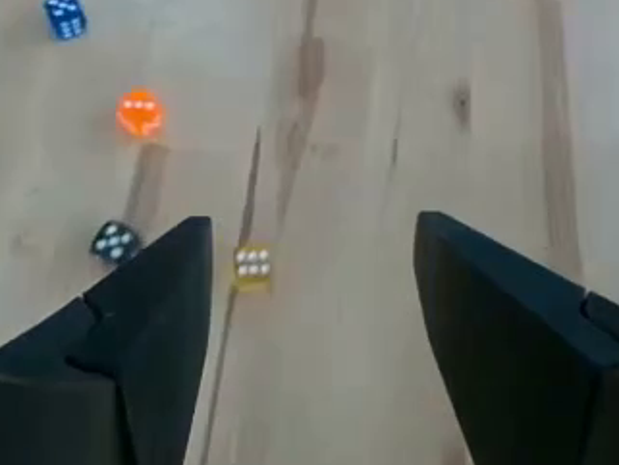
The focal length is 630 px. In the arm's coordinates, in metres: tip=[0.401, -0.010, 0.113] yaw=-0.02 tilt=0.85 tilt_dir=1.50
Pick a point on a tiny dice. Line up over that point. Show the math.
Tiny dice: at (141, 114)
Spot straight below the gripper: (276, 366)
Offset right in the picture ≈ -0.052 m
Offset up in the picture ≈ 0.088 m
Picture right, in the arm's axes = (cos(yaw), sin(yaw)) = (cos(-0.02), sin(-0.02)) = (1.000, -0.020)
Picture up, in the arm's axes = (-sin(yaw), cos(yaw)) = (0.020, 1.000)
Move = offset right × picture right + offset up × picture up = -0.052 × (1.000, -0.020) + 0.088 × (0.020, 1.000) = (-0.050, 0.089) m
Goal = tip + move = (0.401, -0.010) + (-0.050, 0.089) = (0.351, 0.079) m
Distance to move = √((-0.050)² + 0.089²) = 0.102 m
Already lined up (within 0.02 m)? 0.102 ≥ 0.02, so no
